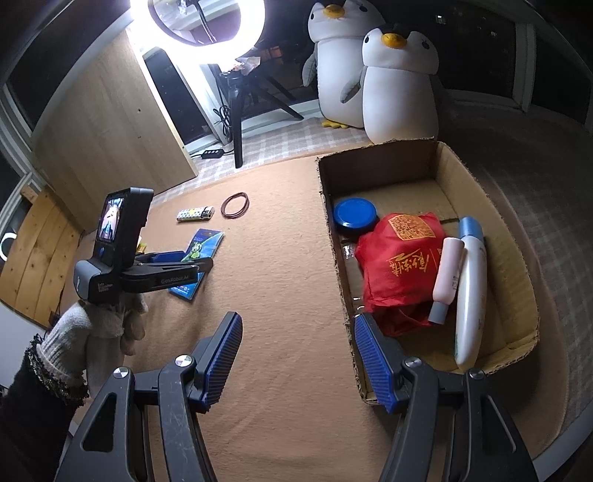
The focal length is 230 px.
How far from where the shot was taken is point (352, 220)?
24.9 centimetres

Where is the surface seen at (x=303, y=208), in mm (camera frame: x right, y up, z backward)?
(8, 69, -312)

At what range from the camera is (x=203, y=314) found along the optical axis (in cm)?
27.1

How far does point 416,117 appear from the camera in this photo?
0.759ft

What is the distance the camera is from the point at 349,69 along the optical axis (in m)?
0.27

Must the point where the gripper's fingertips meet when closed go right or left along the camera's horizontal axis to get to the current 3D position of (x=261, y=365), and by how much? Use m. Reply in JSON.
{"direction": "left", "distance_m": 0.040}

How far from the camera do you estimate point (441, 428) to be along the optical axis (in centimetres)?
13.7

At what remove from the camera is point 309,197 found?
32.0 centimetres

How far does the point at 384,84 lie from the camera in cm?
21.7

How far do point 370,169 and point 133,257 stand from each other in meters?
0.29

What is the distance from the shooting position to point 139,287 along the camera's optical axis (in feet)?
0.58

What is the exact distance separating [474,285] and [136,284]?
292 mm

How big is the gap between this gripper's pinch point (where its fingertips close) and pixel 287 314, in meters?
0.12

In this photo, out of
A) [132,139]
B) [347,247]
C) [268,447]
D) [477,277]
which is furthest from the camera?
[132,139]

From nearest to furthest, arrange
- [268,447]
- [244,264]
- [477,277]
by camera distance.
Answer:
1. [477,277]
2. [268,447]
3. [244,264]

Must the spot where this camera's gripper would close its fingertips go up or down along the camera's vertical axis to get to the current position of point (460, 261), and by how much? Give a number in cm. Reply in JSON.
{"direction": "up", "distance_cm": 3.3}

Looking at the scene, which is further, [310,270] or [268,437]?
[310,270]

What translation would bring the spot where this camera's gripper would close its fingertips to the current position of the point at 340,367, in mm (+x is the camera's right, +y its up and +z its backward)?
(40, -68, -70)

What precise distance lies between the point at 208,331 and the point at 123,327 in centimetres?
10.7

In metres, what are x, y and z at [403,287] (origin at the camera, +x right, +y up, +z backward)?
(0.086, -0.024, -0.170)

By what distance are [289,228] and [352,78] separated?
0.26 metres

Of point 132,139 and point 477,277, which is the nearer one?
point 477,277

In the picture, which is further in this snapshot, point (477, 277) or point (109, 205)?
point (109, 205)

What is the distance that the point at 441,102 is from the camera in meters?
0.22

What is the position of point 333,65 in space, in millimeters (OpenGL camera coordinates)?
(62, 330, -285)

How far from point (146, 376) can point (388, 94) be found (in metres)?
0.35

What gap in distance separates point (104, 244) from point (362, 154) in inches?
12.15
